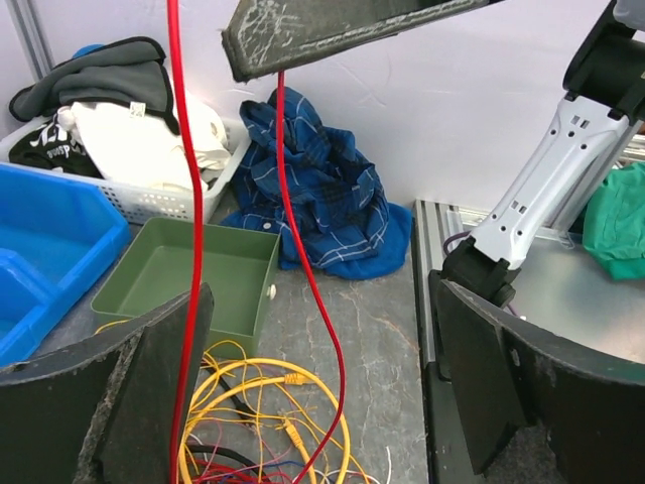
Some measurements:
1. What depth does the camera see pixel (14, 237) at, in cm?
59.2 centimeters.
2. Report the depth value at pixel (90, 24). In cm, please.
66.8 centimeters.
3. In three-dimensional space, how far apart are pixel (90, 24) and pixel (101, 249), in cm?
41.9 centimeters.
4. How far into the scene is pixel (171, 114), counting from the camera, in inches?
24.9 inches.
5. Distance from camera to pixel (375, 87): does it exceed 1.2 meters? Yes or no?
No.
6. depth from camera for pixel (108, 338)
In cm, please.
9.3 centimeters.
